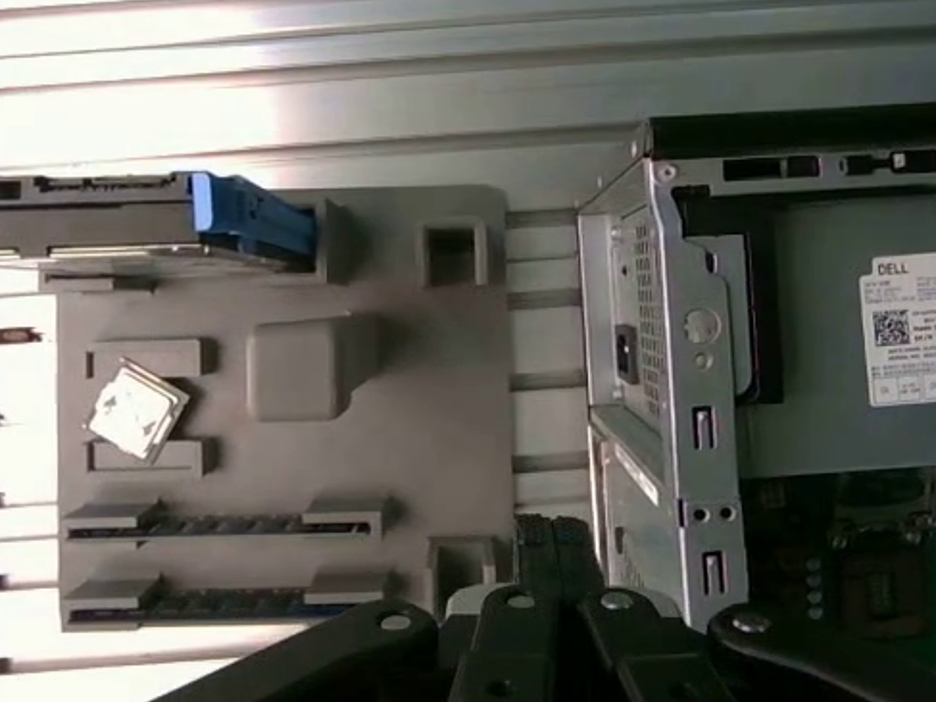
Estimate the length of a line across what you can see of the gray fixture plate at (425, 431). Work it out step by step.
Real size ≈ 21.6 cm
Edges: (59, 399), (507, 393)
Size in the image = √((507 - 59)² + (399 - 393)²) = 448 px
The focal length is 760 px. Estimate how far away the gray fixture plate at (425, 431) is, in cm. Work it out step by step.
Distance = focal length · real size / size in the image = 760 · 21.6 / 448 = 36.6 cm
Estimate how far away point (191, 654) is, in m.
0.37
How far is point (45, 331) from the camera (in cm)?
37.3
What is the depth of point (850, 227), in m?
0.22
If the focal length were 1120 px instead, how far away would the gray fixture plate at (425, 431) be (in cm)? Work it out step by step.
Distance = focal length · real size / size in the image = 1120 · 21.6 / 448 = 54.0 cm
